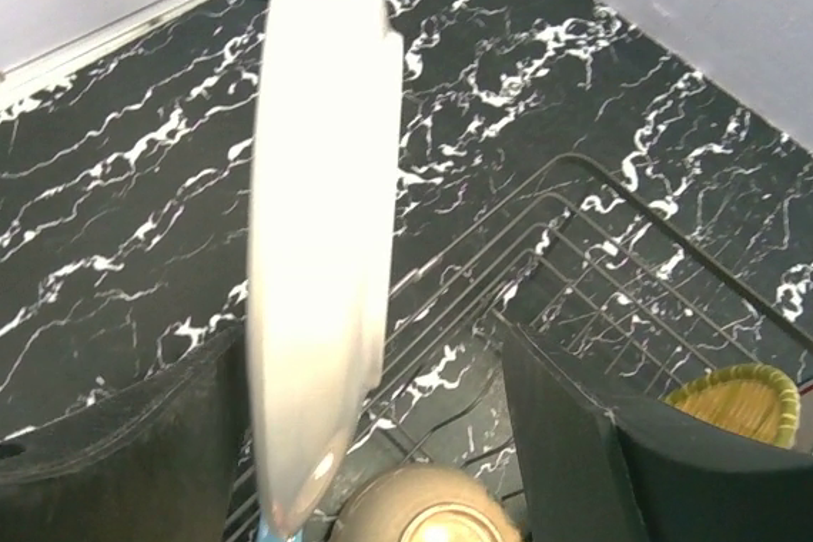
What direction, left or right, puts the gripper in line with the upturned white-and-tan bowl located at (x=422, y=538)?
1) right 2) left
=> 1
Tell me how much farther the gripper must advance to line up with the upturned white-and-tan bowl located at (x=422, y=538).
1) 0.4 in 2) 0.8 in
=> 1
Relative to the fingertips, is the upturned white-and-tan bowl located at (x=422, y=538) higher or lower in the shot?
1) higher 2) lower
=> 2
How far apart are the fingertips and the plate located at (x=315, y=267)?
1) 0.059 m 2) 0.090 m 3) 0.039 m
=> 3
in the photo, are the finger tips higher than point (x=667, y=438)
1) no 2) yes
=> 2
